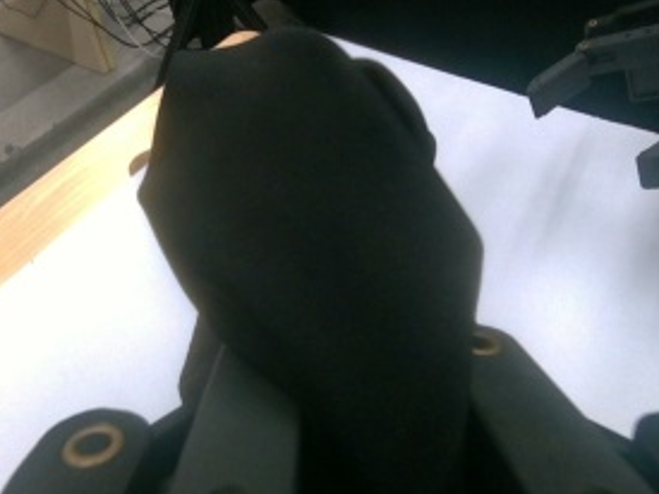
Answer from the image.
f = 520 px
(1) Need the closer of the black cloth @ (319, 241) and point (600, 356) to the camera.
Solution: the black cloth @ (319, 241)
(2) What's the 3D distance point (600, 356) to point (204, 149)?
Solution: 34.7 cm
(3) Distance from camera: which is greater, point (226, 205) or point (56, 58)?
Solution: point (56, 58)
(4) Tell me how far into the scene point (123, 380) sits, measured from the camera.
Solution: 33.3 cm
